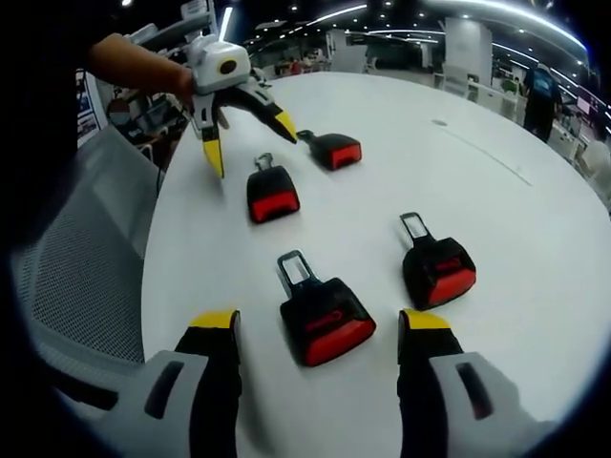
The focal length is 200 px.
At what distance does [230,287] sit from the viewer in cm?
15.9

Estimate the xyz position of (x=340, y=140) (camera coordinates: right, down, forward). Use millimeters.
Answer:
(38, -114, 253)

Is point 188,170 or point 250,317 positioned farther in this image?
point 188,170

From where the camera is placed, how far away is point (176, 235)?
8.54 inches

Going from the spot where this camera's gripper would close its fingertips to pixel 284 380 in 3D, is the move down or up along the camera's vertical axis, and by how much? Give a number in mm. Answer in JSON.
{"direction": "down", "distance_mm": 40}

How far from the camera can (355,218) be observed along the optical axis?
0.197 metres

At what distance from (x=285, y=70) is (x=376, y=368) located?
17.221 feet

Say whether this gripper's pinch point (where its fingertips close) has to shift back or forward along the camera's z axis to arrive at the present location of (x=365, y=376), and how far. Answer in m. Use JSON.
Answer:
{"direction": "back", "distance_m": 0.025}

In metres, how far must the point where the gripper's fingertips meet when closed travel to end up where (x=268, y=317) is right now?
0.039

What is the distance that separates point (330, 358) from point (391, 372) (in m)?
0.043

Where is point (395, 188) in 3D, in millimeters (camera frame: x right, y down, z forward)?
(98, -44, 221)

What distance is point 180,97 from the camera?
0.219 m

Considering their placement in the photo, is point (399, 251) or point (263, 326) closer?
point (263, 326)

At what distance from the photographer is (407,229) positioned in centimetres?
16.8

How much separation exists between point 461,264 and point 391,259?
0.198 ft

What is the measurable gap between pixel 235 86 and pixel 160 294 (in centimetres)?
27.7

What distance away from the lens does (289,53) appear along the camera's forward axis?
3.965 metres

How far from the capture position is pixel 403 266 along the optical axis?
14.5 centimetres

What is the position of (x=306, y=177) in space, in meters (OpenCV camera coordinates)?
(-0.007, -0.062, 0.256)

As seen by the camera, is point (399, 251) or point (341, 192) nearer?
point (399, 251)

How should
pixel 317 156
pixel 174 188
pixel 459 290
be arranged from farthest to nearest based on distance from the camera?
pixel 174 188 → pixel 317 156 → pixel 459 290

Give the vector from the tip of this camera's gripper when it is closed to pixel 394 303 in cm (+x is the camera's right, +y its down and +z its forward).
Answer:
(5.7, -0.4, 0.7)

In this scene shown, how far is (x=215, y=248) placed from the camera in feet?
0.633

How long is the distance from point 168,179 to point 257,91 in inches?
10.52

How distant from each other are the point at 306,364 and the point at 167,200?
32.6cm

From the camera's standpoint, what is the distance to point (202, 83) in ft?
0.580

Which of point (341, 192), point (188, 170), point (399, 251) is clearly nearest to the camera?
point (399, 251)
